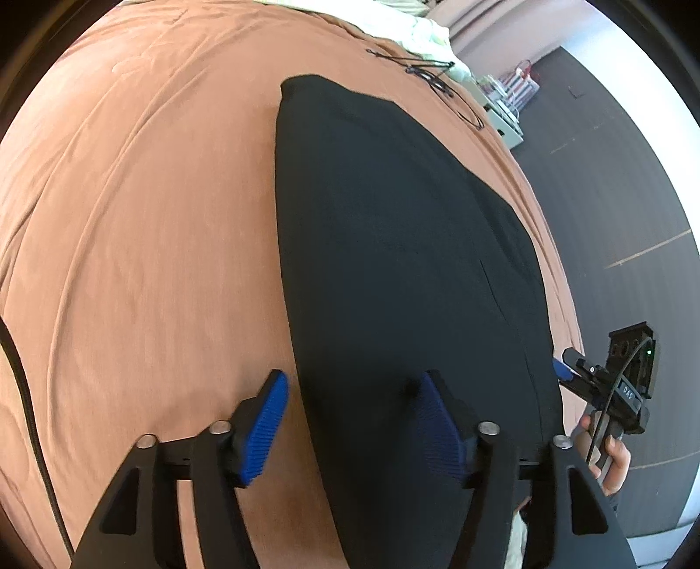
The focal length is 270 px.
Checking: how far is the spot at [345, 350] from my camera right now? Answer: approximately 11.9cm
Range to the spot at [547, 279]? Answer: approximately 40.2cm
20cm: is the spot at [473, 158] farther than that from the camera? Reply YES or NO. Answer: YES
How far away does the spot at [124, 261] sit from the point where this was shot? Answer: approximately 10.2cm
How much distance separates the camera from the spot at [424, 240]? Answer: approximately 16.5cm
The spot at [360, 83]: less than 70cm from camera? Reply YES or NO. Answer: YES
